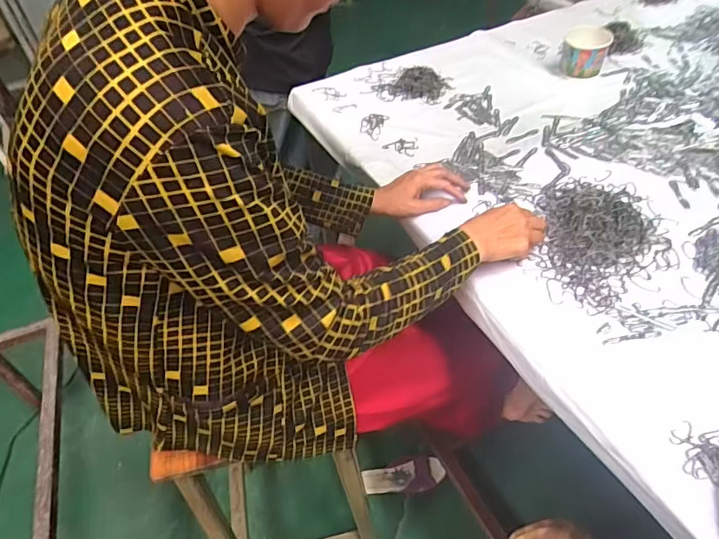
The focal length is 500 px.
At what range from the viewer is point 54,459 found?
1034 millimetres

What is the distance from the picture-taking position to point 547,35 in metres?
1.159

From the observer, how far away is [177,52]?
0.344 meters

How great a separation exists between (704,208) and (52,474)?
125.5cm

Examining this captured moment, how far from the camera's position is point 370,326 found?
1.718 ft

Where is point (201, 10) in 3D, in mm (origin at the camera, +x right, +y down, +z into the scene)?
(-124, -204, 395)

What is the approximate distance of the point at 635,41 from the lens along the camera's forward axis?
3.585 feet

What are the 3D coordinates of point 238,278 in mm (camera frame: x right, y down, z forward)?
(-100, 8, 417)

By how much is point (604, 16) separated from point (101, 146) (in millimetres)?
1288

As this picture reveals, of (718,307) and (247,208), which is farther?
(718,307)

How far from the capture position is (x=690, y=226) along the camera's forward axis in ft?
2.252

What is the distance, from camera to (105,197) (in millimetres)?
364

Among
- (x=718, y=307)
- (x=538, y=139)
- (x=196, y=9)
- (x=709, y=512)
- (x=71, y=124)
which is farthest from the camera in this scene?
(x=538, y=139)

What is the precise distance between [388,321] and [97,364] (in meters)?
0.335

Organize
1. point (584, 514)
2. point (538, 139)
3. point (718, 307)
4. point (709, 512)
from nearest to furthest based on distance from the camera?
point (709, 512), point (718, 307), point (538, 139), point (584, 514)

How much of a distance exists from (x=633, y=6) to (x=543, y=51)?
364 mm

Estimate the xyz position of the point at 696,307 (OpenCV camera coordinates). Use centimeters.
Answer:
(39.5, 4.4, 58.9)

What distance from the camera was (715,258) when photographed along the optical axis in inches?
25.37

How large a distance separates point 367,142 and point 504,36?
51.7 centimetres

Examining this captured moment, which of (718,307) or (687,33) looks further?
(687,33)

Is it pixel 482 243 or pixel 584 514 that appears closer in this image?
pixel 482 243

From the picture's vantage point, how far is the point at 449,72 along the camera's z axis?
1094 mm

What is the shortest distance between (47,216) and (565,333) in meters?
0.545
